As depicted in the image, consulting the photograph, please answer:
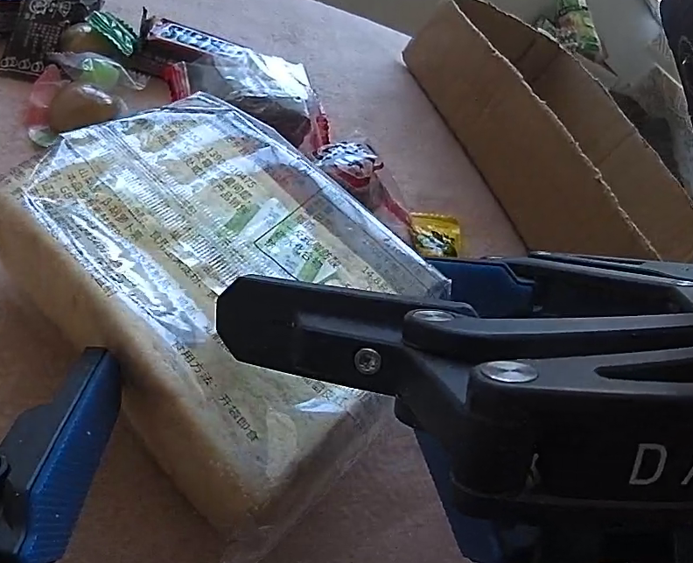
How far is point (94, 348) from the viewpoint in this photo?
0.345 ft

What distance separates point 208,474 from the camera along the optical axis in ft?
0.343

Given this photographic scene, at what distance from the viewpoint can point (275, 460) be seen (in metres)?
0.106

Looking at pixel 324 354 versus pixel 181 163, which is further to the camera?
pixel 181 163

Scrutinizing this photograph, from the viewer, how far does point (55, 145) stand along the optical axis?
124 millimetres

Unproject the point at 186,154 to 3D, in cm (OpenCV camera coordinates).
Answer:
(-4.4, -3.5, 14.1)

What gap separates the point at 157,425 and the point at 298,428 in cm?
3.1

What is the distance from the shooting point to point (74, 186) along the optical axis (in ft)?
0.391

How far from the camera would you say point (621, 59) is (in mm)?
1062

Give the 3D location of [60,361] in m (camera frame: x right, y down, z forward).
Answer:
(-0.076, 0.024, 0.130)

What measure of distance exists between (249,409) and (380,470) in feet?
0.235

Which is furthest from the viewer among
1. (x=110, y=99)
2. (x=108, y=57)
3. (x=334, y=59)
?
(x=334, y=59)

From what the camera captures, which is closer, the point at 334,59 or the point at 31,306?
the point at 31,306

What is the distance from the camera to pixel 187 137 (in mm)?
145

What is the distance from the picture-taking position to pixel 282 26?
1.013 feet

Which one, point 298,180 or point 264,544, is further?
point 298,180

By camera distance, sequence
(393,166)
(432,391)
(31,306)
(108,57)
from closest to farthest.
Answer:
(432,391) → (31,306) → (108,57) → (393,166)

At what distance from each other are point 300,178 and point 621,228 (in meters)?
0.171

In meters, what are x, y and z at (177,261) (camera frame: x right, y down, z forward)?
(-0.039, -0.004, 0.120)

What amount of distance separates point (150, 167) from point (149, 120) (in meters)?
0.021

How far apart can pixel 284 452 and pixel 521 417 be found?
0.061m

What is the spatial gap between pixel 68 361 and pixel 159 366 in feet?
0.147

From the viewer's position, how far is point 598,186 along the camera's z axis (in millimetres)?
244
